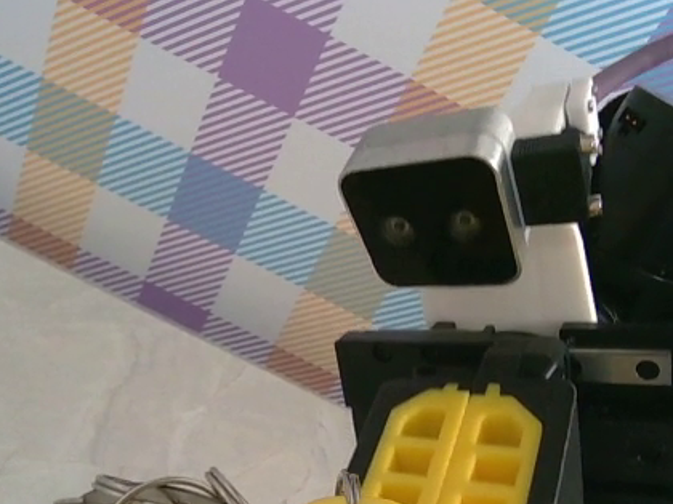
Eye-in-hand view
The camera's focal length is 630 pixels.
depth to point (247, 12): 0.631m
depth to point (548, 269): 0.172m
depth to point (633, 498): 0.166m
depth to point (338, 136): 0.663m
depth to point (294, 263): 0.727m
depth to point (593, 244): 0.225m
